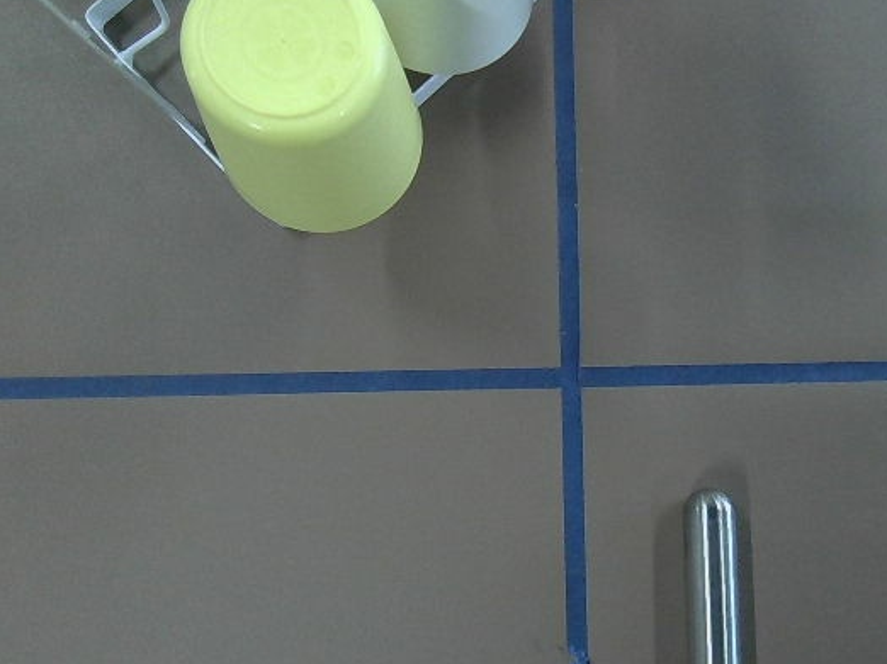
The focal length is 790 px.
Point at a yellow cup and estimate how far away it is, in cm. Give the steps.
Location: (291, 61)
Opposite edges: (208, 127), (395, 52)
Size in the image = sqrt((395 - 208)^2 + (127 - 52)^2) = 201 px
Real size ≈ 5.9 cm
Depth = focal length * real size / size in the image = 790 * 5.9 / 201 = 23.2 cm
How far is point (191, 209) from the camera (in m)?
0.37
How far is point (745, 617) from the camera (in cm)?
37.9
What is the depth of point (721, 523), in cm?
37.0
